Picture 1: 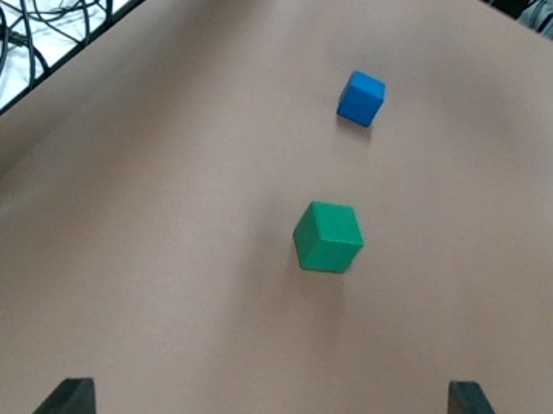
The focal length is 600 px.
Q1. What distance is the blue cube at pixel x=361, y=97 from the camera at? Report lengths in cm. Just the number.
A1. 79.6

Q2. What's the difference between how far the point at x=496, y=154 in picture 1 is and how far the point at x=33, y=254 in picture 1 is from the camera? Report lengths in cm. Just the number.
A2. 41.6

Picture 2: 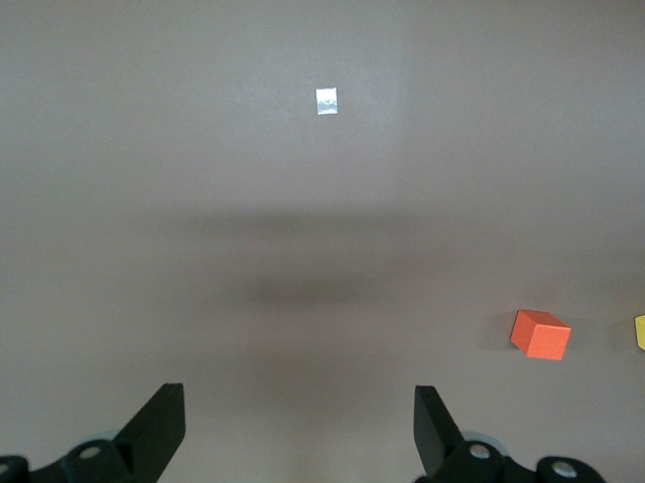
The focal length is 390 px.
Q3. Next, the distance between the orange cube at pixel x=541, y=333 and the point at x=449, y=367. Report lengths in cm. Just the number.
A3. 13.6

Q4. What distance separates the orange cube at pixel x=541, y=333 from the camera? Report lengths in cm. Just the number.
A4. 51.4

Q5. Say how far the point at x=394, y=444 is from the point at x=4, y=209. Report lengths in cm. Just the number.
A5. 63.8

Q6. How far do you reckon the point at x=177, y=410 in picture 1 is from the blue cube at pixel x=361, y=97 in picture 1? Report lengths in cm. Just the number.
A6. 48.7

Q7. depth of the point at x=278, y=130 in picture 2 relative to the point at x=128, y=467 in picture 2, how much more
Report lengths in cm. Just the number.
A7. 39.1

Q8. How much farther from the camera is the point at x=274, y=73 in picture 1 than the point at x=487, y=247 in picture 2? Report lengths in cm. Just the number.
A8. 30.1

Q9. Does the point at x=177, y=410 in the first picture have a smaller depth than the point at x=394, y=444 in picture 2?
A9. Yes

